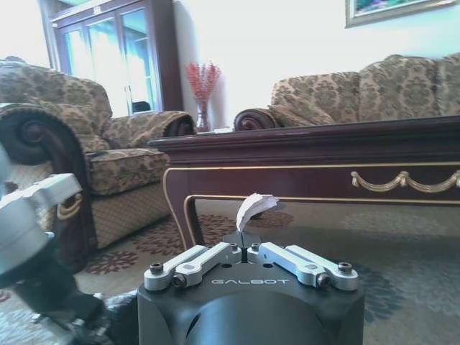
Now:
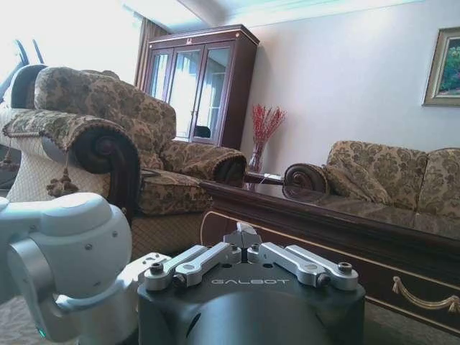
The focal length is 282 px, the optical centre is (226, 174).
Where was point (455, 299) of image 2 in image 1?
[404, 174]
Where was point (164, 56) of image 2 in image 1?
[75, 33]
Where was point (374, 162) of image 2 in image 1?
[314, 92]
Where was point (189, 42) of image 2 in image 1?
[97, 11]
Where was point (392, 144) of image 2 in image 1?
[325, 72]
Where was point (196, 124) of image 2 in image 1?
[133, 100]
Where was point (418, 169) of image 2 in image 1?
[353, 89]
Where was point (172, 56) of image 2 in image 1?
[83, 31]
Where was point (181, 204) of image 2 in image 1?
[138, 176]
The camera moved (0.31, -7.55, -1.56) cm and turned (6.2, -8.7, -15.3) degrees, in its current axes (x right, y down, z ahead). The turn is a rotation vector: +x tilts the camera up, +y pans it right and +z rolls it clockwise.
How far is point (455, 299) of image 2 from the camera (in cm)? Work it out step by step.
Same point in image 1: (404, 174)
Lens distortion: small
Without the rotation = (404, 174) rotated by (-6.2, 8.7, 15.3) degrees = (462, 266)
Parallax in y = 266 - 299 = -33 px
Pixels from centre = 266 - 174 = 92 px
Depth = (focal length * move down - pixels from centre * move ahead) / parallax = (282 * (-7.55) - 92 * (-1.56)) / (-33) = (-2129.1 - (-143.52)) / (-33) = -1985.58 / (-33) = 60.2 cm
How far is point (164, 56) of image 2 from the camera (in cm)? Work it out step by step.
Same point in image 1: (75, 33)
Lens distortion: small
Without the rotation = (75, 33) rotated by (-6.2, 8.7, 15.3) degrees = (165, 50)
Parallax in y = 50 - 56 = -6 px, too small to triangulate
Depth by eye ≈ 365.9 cm
